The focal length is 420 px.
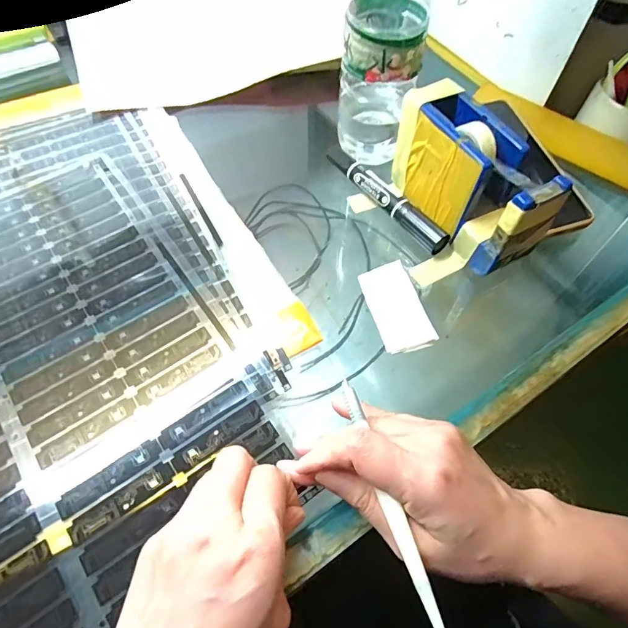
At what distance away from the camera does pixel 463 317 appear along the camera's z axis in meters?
0.512

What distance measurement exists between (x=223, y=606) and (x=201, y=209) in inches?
11.25

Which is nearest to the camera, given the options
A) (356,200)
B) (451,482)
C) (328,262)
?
(451,482)

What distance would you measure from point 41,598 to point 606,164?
550 millimetres

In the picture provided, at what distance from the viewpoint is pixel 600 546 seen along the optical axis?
0.218 m

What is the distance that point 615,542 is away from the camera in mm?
224

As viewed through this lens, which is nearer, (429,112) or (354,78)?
(429,112)

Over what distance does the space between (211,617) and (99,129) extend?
0.417 meters

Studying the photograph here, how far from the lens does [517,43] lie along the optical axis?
437 millimetres

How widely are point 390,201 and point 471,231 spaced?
0.074m

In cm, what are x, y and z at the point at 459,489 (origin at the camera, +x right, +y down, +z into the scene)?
(7.2, 8.7, 20.3)

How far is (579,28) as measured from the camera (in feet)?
1.232

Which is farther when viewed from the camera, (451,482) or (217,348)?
(217,348)

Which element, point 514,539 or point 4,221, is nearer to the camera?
point 514,539

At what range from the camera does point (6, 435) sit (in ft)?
0.854

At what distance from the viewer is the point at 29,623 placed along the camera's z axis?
21.3 cm

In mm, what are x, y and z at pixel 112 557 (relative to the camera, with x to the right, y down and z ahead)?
(-109, 132, 229)

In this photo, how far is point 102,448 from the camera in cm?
25.6

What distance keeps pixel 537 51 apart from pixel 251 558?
19.84 inches

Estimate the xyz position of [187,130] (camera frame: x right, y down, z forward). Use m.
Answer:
(-0.177, -0.257, 0.609)

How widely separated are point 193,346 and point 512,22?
17.74 inches

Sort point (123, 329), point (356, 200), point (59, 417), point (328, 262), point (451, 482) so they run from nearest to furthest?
point (451, 482)
point (59, 417)
point (123, 329)
point (356, 200)
point (328, 262)

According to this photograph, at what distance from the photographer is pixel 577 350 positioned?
0.997 feet
